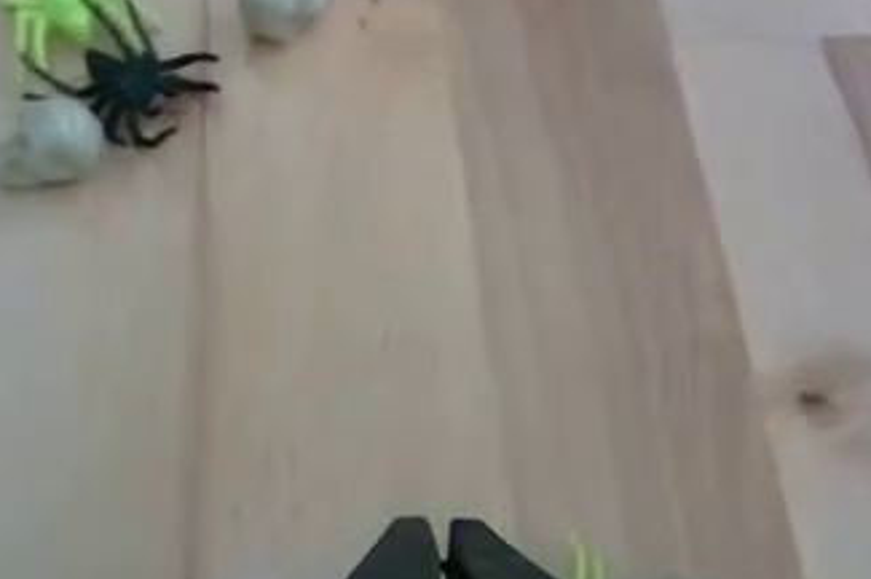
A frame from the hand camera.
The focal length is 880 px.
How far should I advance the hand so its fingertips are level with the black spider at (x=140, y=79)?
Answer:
0.07 m.
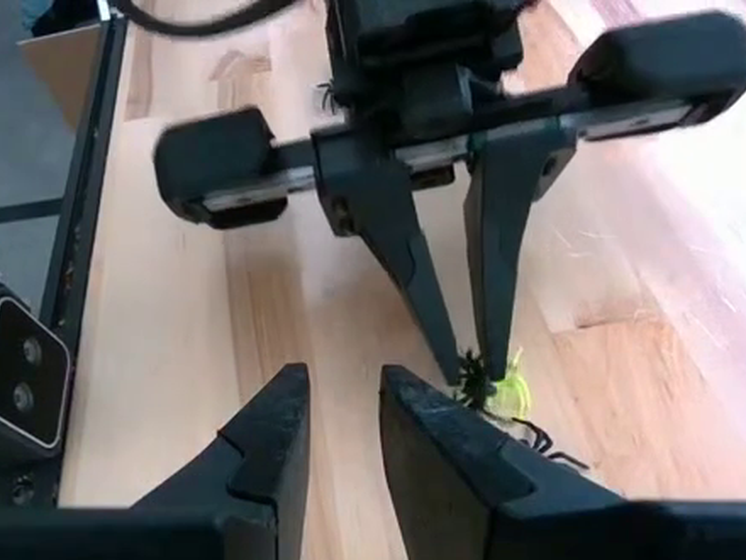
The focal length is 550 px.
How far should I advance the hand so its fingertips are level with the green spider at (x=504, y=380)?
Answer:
0.08 m.
